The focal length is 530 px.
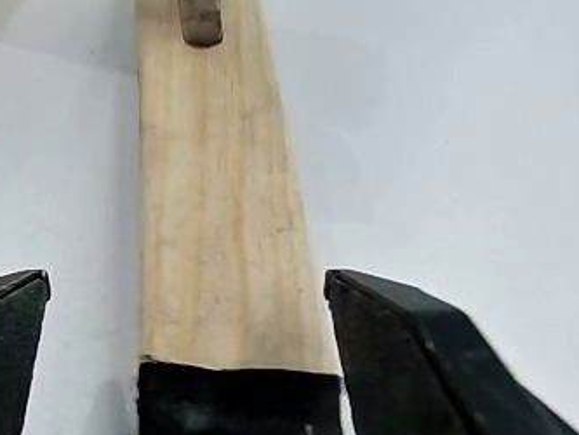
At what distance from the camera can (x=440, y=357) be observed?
66 mm

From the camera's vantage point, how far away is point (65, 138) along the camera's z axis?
14.4 centimetres

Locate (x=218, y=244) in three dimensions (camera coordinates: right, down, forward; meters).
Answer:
(-0.015, 0.006, 0.109)

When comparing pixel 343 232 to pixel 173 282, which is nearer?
pixel 173 282

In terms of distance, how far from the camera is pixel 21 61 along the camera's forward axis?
15.7 cm

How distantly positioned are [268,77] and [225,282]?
0.060 metres

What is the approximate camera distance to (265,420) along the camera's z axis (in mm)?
92

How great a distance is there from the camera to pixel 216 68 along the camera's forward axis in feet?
0.448

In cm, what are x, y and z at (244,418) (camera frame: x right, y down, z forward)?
(-0.8, 3.6, 9.1)

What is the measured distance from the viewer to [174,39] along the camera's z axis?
0.461ft

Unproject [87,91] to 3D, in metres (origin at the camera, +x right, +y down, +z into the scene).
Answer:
(-0.061, -0.039, 0.156)

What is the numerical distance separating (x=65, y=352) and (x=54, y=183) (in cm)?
4.9

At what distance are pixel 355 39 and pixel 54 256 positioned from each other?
0.125 metres

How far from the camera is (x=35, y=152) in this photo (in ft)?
0.458

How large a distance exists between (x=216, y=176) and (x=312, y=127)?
0.054 meters

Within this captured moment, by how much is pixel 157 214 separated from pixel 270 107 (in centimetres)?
4.2

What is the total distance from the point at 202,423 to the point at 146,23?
0.106 metres

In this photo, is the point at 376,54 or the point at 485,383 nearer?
the point at 485,383

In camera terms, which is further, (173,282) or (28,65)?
(28,65)

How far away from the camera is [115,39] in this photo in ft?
0.561

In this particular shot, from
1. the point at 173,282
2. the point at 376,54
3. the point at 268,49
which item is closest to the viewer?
the point at 173,282

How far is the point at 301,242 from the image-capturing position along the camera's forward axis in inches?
4.48

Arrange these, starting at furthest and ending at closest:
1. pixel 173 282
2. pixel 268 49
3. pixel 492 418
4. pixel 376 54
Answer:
pixel 376 54 > pixel 268 49 > pixel 173 282 > pixel 492 418
